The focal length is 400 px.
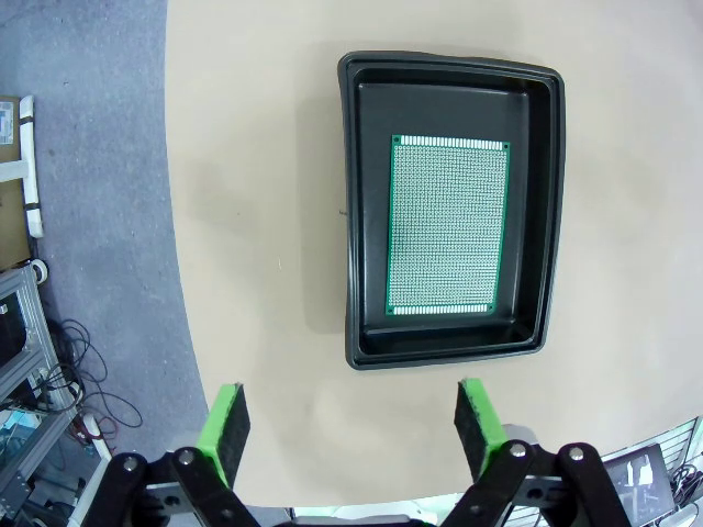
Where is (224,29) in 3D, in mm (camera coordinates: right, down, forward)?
(-79, -148, 206)

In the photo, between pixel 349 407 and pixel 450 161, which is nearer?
pixel 450 161

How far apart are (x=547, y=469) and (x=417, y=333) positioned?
18.7cm

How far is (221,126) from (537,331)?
248mm

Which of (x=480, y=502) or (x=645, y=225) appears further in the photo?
(x=645, y=225)

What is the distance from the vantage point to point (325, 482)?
1.049ft

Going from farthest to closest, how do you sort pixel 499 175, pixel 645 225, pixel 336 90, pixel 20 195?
1. pixel 20 195
2. pixel 645 225
3. pixel 499 175
4. pixel 336 90

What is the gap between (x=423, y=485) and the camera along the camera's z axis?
33.0 centimetres

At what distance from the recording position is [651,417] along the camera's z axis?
339 millimetres

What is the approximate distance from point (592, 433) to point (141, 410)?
1.449 metres

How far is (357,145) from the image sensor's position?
209 millimetres

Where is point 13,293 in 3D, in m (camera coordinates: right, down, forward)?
(-1.090, 0.081, 0.939)

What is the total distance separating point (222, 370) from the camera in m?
0.277

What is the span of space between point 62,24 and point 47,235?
0.711 meters

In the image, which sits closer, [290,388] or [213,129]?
[213,129]

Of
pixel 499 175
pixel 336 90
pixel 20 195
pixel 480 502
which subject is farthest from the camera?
pixel 20 195

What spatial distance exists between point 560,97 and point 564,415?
0.278 meters

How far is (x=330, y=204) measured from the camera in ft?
0.806

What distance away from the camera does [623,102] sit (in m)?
0.234

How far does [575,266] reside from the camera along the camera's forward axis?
0.271 m

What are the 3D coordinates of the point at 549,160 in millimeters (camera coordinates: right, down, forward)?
(123, -67, 220)

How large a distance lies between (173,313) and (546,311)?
1.165 meters

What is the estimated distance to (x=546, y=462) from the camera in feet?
0.289
